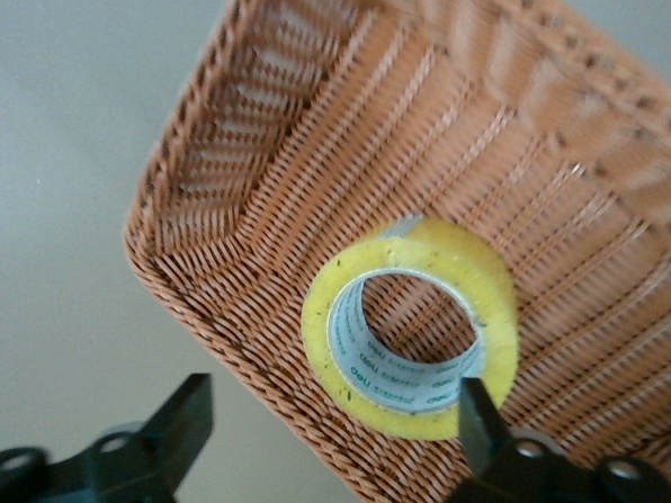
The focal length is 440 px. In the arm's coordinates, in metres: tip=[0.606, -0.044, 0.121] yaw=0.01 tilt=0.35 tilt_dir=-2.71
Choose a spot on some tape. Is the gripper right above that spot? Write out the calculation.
Tape: pixel (410, 328)
Spot straight below the gripper: (407, 294)
Error right in the picture ~ 0.002 m
Error up in the picture ~ -0.023 m
Picture right, in the arm's axes = (cos(yaw), sin(yaw)) = (cos(0.01), sin(0.01)) = (1.000, 0.010)
Picture up, in the arm's axes = (-sin(yaw), cos(yaw)) = (-0.010, 1.000)
Move = error right * picture right + error up * picture up = 0.002 * (1.000, 0.010) + (-0.023) * (-0.010, 1.000) = (0.002, -0.023) m
Goal = tip + move = (0.606, -0.044) + (0.002, -0.023) = (0.608, -0.067) m
Length of the move = sqrt(0.002**2 + (-0.023)**2) = 0.023 m
Lined up (within 0.02 m)? 0.023 >= 0.02, so no
